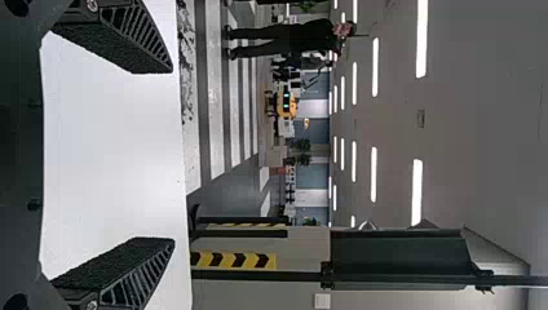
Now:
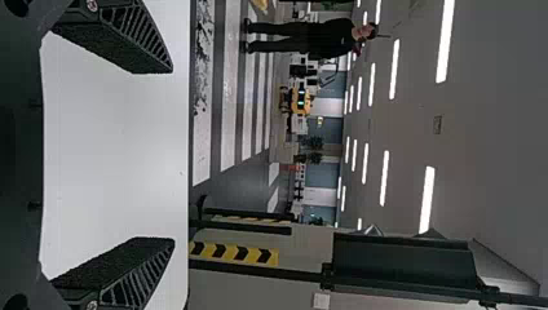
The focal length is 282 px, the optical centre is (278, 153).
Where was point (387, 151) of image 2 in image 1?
[374, 148]
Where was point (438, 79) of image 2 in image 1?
[418, 74]
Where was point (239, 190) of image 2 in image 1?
[231, 197]
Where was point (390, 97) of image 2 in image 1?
[374, 94]
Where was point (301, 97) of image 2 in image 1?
[286, 100]
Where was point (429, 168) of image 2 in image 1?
[417, 161]
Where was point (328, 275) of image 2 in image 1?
[328, 274]
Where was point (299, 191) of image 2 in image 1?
[290, 194]
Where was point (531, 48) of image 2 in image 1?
[503, 39]
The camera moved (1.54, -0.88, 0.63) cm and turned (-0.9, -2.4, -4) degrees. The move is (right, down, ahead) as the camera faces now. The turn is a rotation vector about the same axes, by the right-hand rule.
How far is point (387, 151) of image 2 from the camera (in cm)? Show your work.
Same point in image 1: (374, 148)
Lens distortion: small
With the camera's turn undone = (374, 148) rotated by (0.9, 2.4, 4) degrees = (388, 151)
Parallax in x = 388 - 387 = 1 px, too small to triangulate
Estimated depth: about 625.4 cm
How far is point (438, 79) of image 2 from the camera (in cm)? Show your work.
Same point in image 1: (418, 74)
Lens distortion: small
With the camera's turn undone = (418, 74) rotated by (0.9, 2.4, 4) degrees = (439, 78)
Parallax in x = 439 - 438 = 1 px, too small to triangulate
Estimated depth: about 376.4 cm
